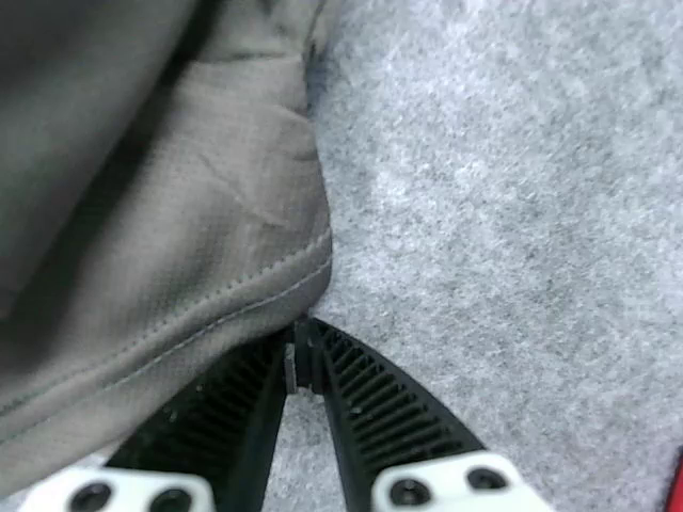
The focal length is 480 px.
Q1. Looking at this photo, what's the depth of pixel <520, 45> (millimeters)?
A1. 108

Q2. what depth is pixel <446, 193> at
(in millimeters)
A2. 114

Q3. Find the real distance, not the image one, between pixel <614, 377> and pixel <478, 315>. (in millimeters)
A3. 45

Q4. camera to pixel <432, 84> distance pls
(in millimeters)
A4. 107

Q5. Need depth of pixel <478, 315> from the camera. (in millimeters)
A5. 123

Q6. Along the viewing direction, how far away is pixel <614, 377> (millimeters)?
A6. 133

Q7. Estimate depth: pixel <410, 368>. (in millimeters)
A7. 124

Q8. Range to pixel <267, 26> (millimeters)?
A8. 91

